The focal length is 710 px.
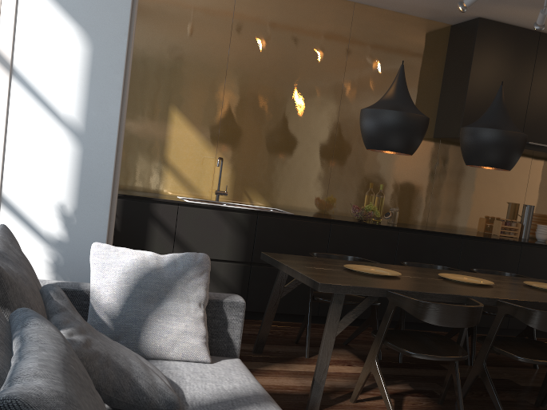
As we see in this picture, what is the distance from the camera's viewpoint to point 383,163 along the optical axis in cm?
664

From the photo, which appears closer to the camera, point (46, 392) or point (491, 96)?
point (46, 392)

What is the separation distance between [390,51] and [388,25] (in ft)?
0.76

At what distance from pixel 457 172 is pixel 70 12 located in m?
4.67

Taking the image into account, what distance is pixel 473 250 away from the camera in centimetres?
619

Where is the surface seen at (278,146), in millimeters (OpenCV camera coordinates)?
(44, -516, 6327)

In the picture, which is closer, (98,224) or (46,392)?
(46,392)

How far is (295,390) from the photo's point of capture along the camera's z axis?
3.93m

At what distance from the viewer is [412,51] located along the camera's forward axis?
21.7 feet

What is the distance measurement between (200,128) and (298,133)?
0.88 metres

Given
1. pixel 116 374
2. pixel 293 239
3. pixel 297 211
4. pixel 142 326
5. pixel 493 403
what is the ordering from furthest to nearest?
1. pixel 297 211
2. pixel 293 239
3. pixel 493 403
4. pixel 142 326
5. pixel 116 374

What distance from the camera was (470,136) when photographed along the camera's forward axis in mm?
4331

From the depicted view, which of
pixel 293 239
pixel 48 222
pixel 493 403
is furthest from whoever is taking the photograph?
pixel 293 239

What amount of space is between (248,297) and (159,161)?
140 centimetres

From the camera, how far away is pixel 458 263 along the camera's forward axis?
6.16 meters

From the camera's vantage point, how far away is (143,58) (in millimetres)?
5930

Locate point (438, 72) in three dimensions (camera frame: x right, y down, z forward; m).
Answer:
(1.56, -1.24, 6.72)

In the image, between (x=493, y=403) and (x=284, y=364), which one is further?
(x=284, y=364)

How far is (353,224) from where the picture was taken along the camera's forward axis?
5855 millimetres

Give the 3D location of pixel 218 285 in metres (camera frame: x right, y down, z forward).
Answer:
(-0.43, 0.64, 5.54)

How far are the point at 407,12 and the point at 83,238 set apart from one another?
437 centimetres

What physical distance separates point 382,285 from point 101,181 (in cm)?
156

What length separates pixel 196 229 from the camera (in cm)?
546
